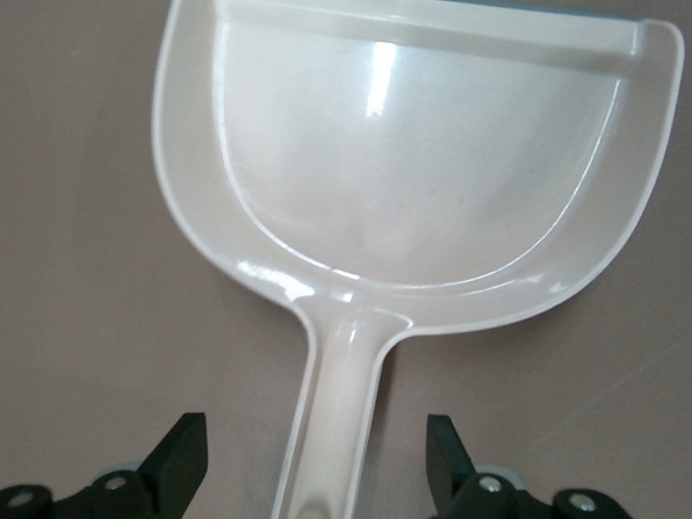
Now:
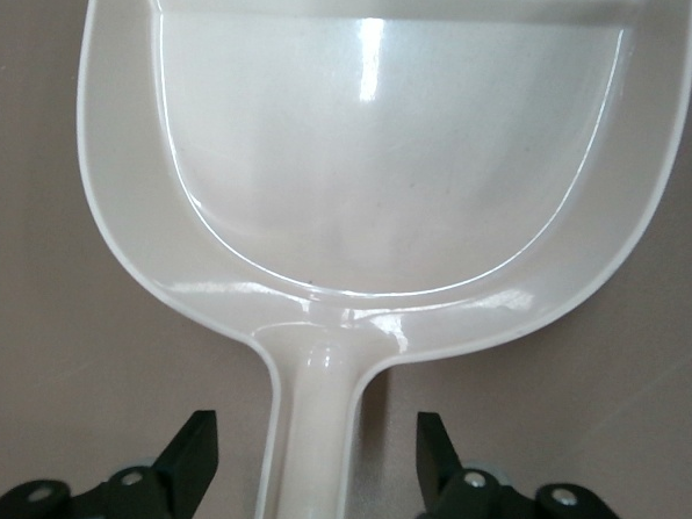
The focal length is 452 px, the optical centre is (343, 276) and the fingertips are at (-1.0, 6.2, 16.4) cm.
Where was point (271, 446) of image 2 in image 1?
[302, 405]
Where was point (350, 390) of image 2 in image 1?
[372, 356]
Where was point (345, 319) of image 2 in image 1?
[365, 302]
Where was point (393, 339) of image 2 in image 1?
[409, 316]
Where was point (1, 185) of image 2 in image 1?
[61, 157]
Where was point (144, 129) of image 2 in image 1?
[201, 120]
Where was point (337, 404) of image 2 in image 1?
[360, 369]
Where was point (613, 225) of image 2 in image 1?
[598, 241]
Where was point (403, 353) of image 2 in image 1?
[418, 327]
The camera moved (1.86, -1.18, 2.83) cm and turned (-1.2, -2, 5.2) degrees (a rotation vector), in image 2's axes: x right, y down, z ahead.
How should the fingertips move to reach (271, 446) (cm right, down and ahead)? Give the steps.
Same point in image 1: (302, 405)
Lens distortion: small
Corrected for the turn = (302, 405) rotated by (1.2, 2, -5.2) degrees = (329, 397)
Shift in x = 329 - 271 = 58 px
Pixels from centre = 329 - 343 = -14 px
Depth = (focal length * move right - pixels from centre * move ahead) / shift = (452 * 1.86 - (-14) * 2.83) / 58 = (840.72 - (-39.62)) / 58 = 880.34 / 58 = 15.2 cm
Right of the camera = (x - centre x) * depth / focal length = (271 - 343) * 15.2 / 452 = -2.4 cm
Down from the camera = (y - centre y) * depth / focal length = (446 - 276) * 15.2 / 452 = 5.7 cm
Offset = (right, down, depth) - fingertips = (-2.4, 5.7, 15.2) - (-1.0, 6.2, 16.4) = (-1.4, -0.5, -1.2) cm
Would closing now pinch that exact spot? yes
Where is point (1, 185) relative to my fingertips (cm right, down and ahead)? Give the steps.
Same point in image 1: (61, 157)
Lens distortion: small
Corrected for the turn = (61, 157) rotated by (1.2, 2, -5.2) degrees = (71, 174)
Shift in x = 71 - 1 = 70 px
Pixels from centre = 71 - 343 = -272 px
Depth = (focal length * move right - pixels from centre * move ahead) / shift = (452 * 1.86 - (-272) * 2.83) / 70 = (840.72 - (-769.76)) / 70 = 1610.48 / 70 = 23.0 cm
Right of the camera ~ -17.6 cm
Down from the camera ~ -4.7 cm
Offset = (right, down, depth) - fingertips = (-17.6, -4.7, 23.0) - (-1.0, 6.2, 16.4) = (-16.6, -10.9, 6.6) cm
Would closing now pinch that exact spot? no
